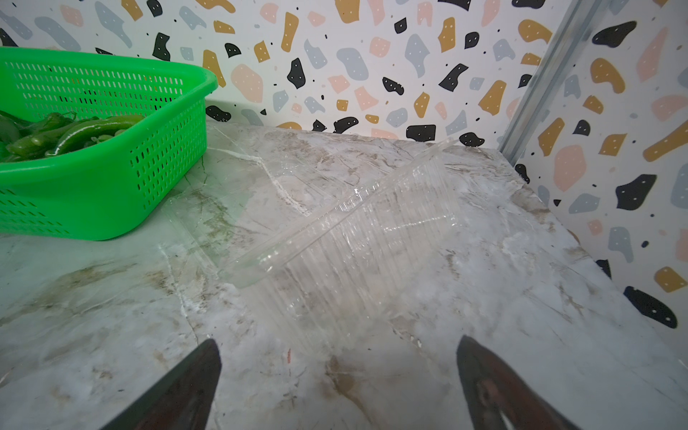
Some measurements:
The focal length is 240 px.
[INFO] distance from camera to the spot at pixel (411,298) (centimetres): 21
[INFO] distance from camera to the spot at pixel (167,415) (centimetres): 7
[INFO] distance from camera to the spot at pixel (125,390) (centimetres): 15
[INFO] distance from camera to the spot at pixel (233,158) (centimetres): 36
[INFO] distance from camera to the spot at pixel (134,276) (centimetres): 21
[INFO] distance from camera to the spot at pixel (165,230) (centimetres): 25
